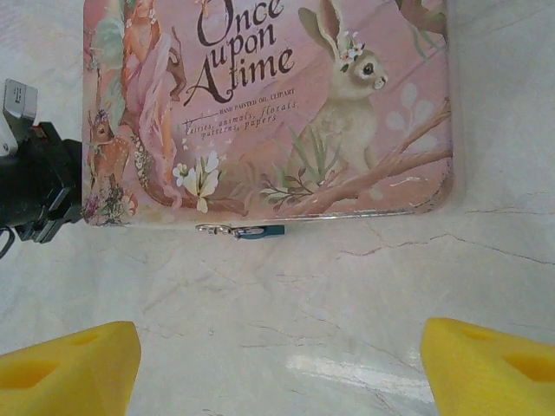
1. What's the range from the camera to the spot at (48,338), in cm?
46.2 centimetres
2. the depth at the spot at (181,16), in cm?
19.6 centimetres
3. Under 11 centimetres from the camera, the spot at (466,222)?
Nope
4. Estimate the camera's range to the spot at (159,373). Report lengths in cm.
33.2 centimetres
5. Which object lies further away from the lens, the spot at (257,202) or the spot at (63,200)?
The spot at (63,200)
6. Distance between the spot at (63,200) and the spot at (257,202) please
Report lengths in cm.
20.5 centimetres
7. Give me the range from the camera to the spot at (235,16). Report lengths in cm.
17.4 centimetres
